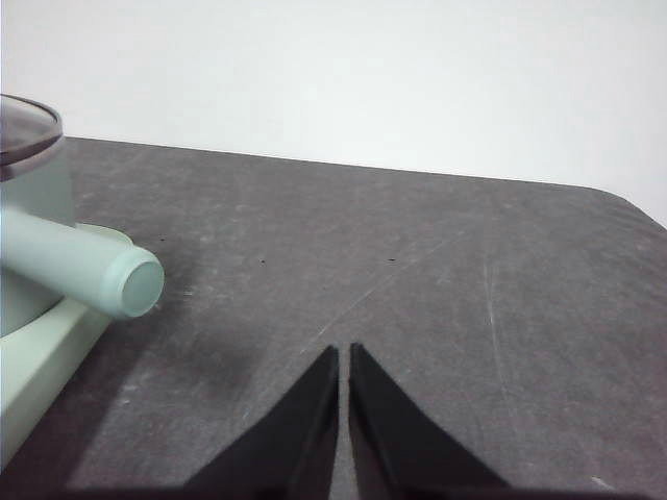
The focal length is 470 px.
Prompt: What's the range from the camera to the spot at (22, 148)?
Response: Somewhere near 0.226 m.

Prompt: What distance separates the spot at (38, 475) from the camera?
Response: The camera is 0.232 m from the spot at (38, 475).

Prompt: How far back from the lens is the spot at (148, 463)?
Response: It's roughly 0.246 m from the lens.

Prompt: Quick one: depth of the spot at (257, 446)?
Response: About 0.076 m from the camera.

